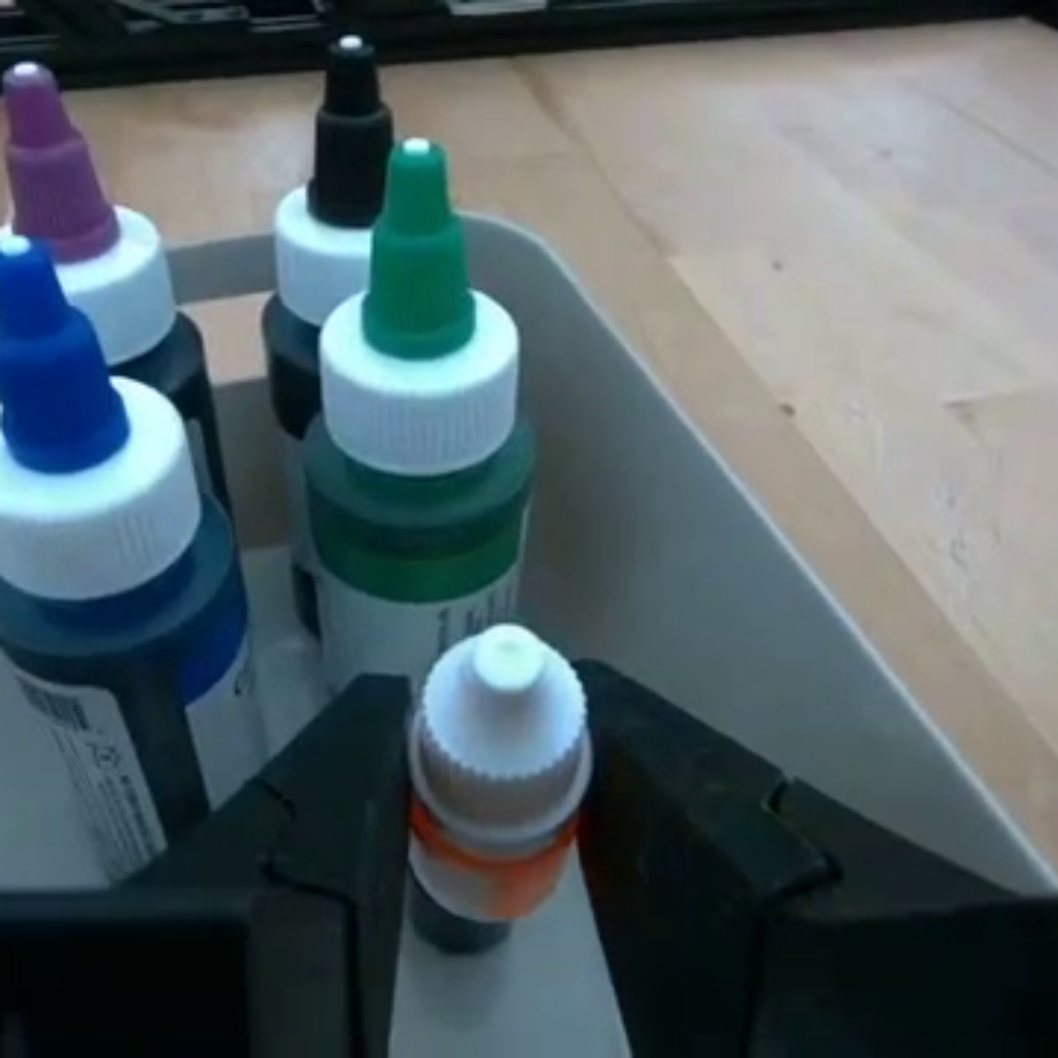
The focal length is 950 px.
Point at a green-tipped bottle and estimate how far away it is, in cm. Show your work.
Position in the image: (421, 439)
Endpoints: (317, 421), (515, 400)
Span in pixels = √((515 − 317)² + (421 − 400)²) = 199 px
True span ≈ 2.8 cm
Depth = focal length × true span / span in pixels = 950 × 2.8 / 199 = 13.4 cm
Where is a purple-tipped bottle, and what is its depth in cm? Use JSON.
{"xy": [101, 236], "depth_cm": 14.4}
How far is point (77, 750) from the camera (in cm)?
13.5
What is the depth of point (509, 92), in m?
0.445
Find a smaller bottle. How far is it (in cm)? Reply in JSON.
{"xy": [113, 601], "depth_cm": 11.8}
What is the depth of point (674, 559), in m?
0.149
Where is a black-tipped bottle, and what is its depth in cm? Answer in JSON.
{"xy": [321, 218], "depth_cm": 15.0}
